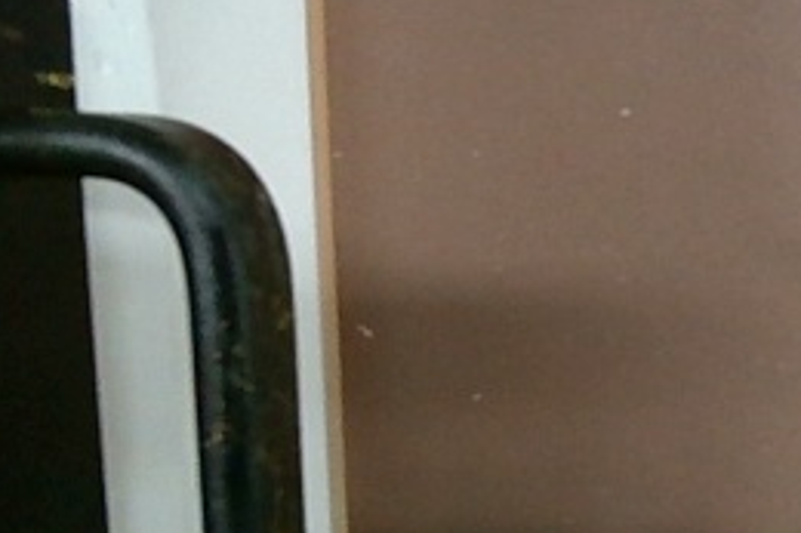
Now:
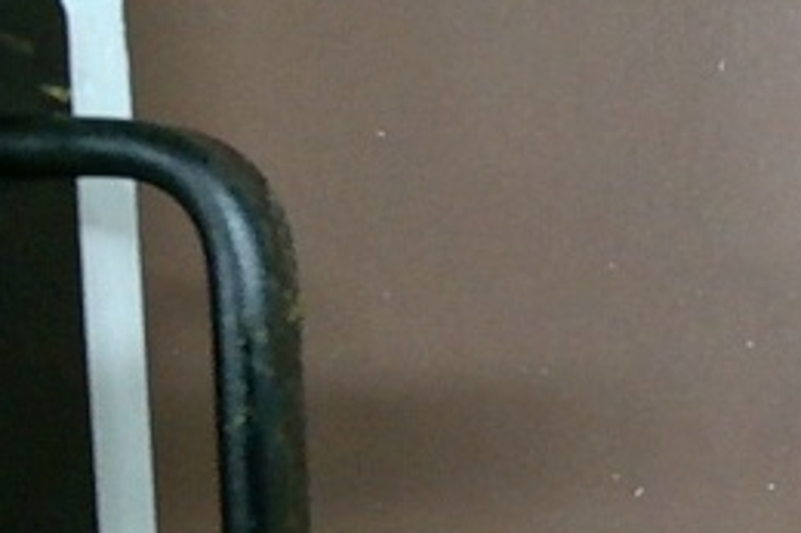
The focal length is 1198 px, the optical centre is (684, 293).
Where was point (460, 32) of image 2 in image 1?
[713, 8]
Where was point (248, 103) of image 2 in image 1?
[490, 75]
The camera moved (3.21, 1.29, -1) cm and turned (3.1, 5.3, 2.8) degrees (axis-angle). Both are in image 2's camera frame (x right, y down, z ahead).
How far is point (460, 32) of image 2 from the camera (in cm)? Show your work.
Match in image 1: (713, 8)
Lens distortion: small
Corrected for the turn = (713, 8) rotated by (-3.1, -5.3, -2.8) degrees = (590, 77)
Disparity in x = 590 − 460 = 130 px
Pixels from centre = 590 − 684 = -94 px
Depth = (focal length × move right − pixels from centre × move ahead) ÷ disparity = (1198 × 3.21 − (-94) × (-1)) ÷ 130 = (3845.58 − 94) ÷ 130 = 3751.58 ÷ 130 = 28.9 cm
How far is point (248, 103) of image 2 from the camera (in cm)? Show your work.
Match in image 1: (490, 75)
Lens distortion: small
Corrected for the turn = (490, 75) rotated by (-3.1, -5.3, -2.8) degrees = (367, 150)
Disparity in x = 367 − 248 = 119 px
Pixels from centre = 367 − 684 = -317 px
Depth = (focal length × move right − pixels from centre × move ahead) ÷ disparity = (1198 × 3.21 − (-317) × (-1)) ÷ 119 = (3845.58 − 317) ÷ 119 = 3528.58 ÷ 119 = 29.7 cm
